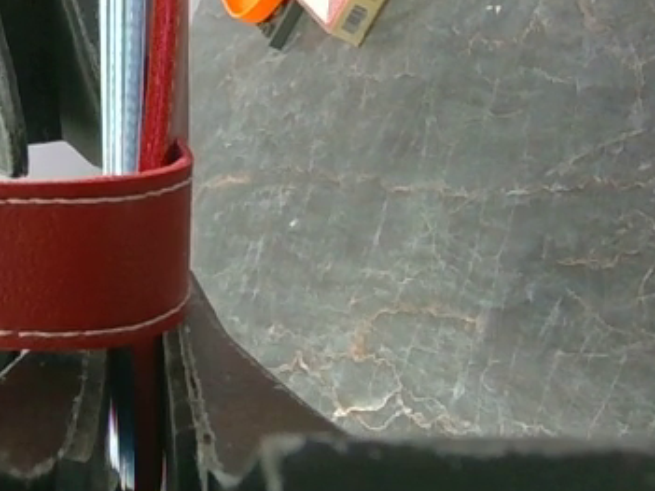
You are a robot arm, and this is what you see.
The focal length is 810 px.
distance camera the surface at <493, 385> 0.283 metres
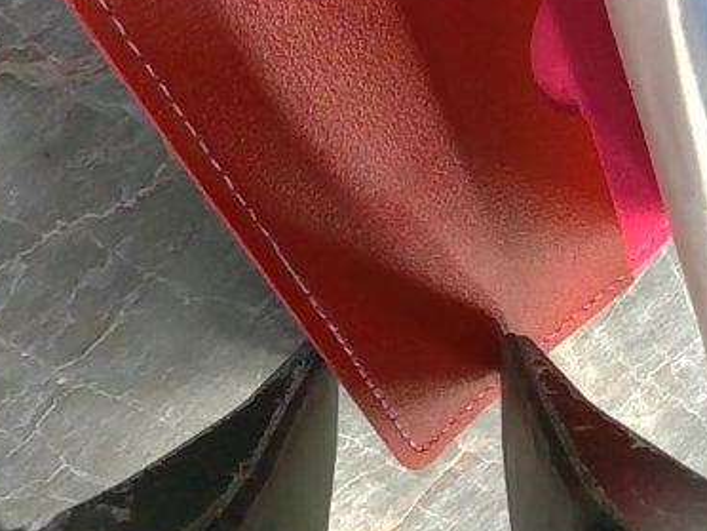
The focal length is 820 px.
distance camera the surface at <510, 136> 0.130 metres
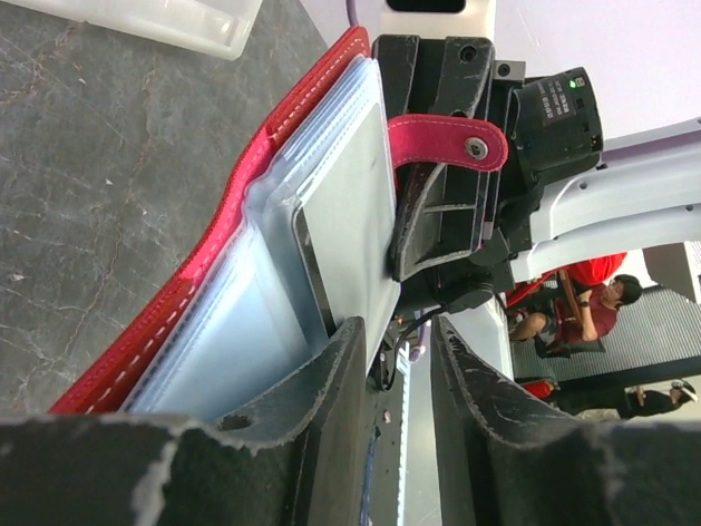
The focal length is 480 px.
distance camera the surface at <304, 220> 0.108 metres
